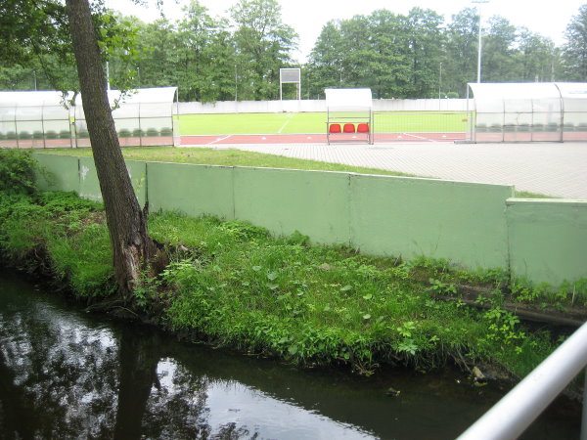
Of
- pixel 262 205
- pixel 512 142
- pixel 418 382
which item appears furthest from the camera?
pixel 512 142

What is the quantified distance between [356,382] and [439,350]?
1.02m

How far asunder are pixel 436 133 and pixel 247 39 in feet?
152

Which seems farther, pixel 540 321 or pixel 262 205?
pixel 262 205

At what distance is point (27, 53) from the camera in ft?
48.6

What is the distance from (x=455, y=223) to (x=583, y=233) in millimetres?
1611

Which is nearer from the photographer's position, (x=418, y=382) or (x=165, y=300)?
(x=418, y=382)

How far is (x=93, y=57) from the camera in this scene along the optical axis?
337 inches

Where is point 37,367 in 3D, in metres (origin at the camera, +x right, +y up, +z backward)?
(-3.06, -1.76, -6.88)

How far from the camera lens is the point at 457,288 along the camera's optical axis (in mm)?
7223

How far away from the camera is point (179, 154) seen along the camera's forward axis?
19875 mm

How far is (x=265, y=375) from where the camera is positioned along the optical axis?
261 inches

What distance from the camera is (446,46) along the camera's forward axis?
7419 cm

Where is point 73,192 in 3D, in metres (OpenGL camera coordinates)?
(-5.32, 0.67, -13.93)

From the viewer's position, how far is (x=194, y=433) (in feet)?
17.7

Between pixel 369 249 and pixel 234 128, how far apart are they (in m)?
35.1

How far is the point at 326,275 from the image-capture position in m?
8.08

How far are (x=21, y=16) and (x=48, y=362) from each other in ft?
27.9

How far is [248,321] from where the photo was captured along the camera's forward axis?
7.39 meters

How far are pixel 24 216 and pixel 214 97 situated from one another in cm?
5782

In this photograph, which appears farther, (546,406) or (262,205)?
(262,205)

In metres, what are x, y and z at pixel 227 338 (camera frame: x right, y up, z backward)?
(-0.85, -1.53, -7.40)

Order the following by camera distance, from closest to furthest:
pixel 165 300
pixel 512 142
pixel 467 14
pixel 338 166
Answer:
pixel 165 300 → pixel 338 166 → pixel 512 142 → pixel 467 14
